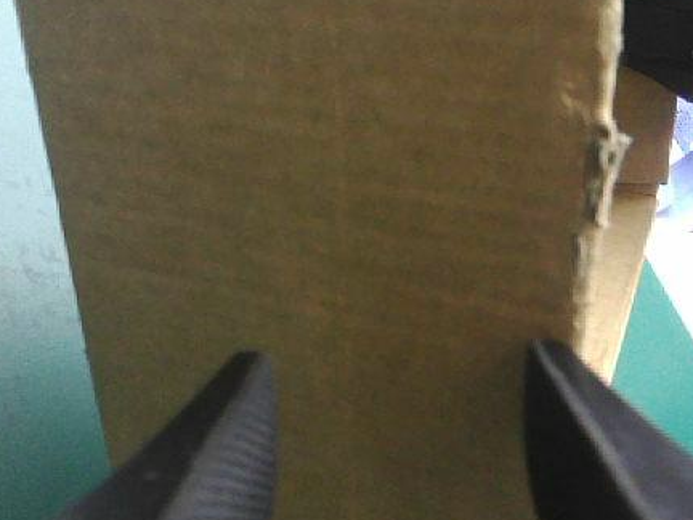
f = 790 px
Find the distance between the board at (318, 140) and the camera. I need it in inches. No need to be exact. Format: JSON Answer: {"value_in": 5}
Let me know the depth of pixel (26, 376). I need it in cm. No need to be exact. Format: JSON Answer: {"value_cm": 39}
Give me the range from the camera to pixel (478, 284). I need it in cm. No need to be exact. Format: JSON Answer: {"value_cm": 12}
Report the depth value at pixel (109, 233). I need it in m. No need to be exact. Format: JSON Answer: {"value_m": 0.14}
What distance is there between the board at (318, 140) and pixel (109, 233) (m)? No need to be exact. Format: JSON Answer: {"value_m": 0.05}
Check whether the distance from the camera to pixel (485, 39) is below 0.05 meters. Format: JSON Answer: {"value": false}
